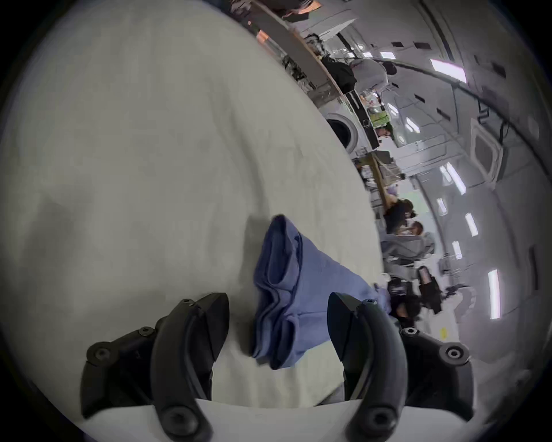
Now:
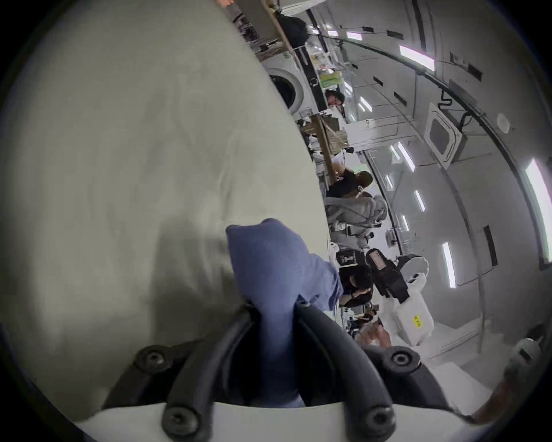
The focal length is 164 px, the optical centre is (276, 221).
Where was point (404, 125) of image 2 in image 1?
[451, 143]
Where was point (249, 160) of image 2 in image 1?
[341, 224]
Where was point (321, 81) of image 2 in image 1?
[372, 121]
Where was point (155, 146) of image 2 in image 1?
[319, 232]
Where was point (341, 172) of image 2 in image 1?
[393, 202]
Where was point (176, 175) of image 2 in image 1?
[325, 244]
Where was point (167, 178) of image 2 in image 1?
[324, 247]
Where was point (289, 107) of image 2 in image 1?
[346, 147]
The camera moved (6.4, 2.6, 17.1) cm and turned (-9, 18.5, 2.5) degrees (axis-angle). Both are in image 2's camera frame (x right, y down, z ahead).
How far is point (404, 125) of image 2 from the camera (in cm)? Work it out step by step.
Match in image 1: (451, 143)
Lens distortion: too large to triangulate
Depth by eye ≈ 463.3 cm
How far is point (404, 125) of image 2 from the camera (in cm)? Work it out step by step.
Match in image 1: (451, 143)
Lens distortion: too large to triangulate
Depth by eye ≈ 461.9 cm
